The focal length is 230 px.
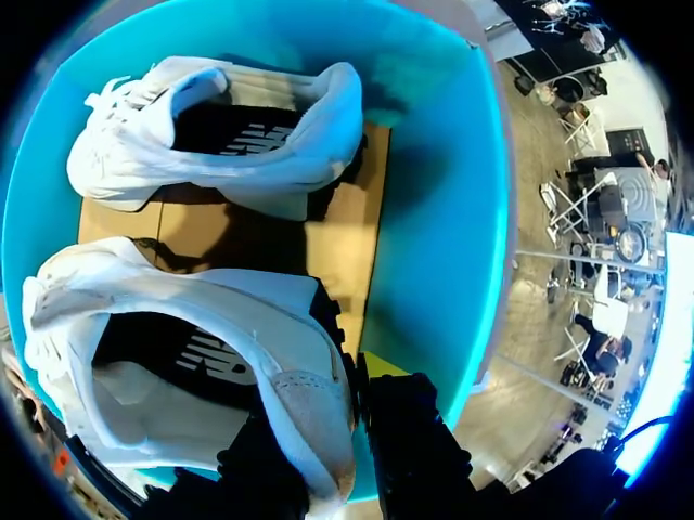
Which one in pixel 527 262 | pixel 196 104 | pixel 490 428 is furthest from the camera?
pixel 490 428

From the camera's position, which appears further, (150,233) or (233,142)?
(150,233)

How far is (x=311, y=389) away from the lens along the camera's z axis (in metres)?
0.063

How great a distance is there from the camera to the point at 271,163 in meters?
0.098

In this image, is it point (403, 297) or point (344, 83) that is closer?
point (344, 83)

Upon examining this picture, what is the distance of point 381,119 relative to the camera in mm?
194

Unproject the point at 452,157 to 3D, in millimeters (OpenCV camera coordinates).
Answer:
(64, -64, 115)

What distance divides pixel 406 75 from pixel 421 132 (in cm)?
4.9

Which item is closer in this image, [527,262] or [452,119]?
[452,119]

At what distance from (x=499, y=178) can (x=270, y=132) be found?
150 mm

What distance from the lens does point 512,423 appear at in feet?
5.957

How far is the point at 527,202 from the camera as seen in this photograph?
4.420 ft

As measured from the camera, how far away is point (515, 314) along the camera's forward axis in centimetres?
143.5

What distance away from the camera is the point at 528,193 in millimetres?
1346

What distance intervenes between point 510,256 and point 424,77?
276 millimetres

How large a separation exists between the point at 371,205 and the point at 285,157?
0.411ft

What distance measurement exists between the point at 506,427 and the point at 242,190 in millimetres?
3411

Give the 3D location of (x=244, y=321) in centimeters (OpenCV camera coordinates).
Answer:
(-3.8, 2.1, 7.9)

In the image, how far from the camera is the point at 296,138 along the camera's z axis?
0.087m

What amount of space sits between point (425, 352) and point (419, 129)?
0.536ft

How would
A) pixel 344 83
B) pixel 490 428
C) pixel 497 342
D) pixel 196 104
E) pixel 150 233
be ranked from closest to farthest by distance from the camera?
pixel 344 83 → pixel 196 104 → pixel 150 233 → pixel 497 342 → pixel 490 428

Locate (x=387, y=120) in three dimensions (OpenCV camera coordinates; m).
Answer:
(0.042, -0.144, 0.193)

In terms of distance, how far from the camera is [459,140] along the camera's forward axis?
10.8cm
